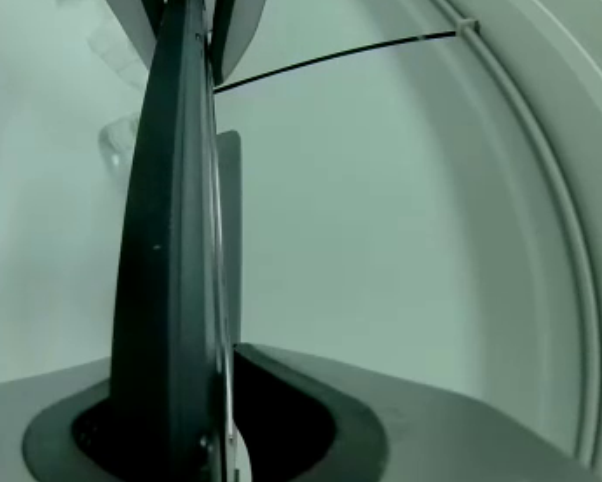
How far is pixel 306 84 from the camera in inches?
30.34

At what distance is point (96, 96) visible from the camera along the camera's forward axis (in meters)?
0.351

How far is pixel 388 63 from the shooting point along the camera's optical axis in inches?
30.13

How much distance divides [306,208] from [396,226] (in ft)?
0.711

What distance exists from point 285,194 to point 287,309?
28.5cm

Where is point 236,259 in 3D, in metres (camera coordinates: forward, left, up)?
(0.392, 0.095, -0.029)

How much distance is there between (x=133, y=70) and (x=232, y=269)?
493 millimetres

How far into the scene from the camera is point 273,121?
0.749 metres

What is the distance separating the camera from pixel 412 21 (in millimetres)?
807

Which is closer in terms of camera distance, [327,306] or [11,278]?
[11,278]

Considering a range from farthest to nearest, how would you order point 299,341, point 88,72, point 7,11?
1. point 299,341
2. point 88,72
3. point 7,11

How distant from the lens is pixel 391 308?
598 mm

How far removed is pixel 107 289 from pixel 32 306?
14.4cm

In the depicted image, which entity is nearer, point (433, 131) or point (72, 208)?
point (72, 208)

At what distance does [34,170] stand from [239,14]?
371 millimetres

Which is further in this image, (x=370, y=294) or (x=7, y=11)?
(x=370, y=294)

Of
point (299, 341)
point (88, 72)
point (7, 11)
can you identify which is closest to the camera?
point (7, 11)

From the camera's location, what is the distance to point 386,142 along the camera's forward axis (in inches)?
27.46

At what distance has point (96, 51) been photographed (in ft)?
1.110

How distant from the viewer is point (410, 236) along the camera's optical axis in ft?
2.082

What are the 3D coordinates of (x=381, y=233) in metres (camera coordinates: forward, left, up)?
(0.643, -0.186, 0.016)

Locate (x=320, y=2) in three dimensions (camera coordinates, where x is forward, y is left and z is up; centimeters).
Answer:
(87.5, -15.9, 94.5)

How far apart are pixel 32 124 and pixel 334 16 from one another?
1.063 metres
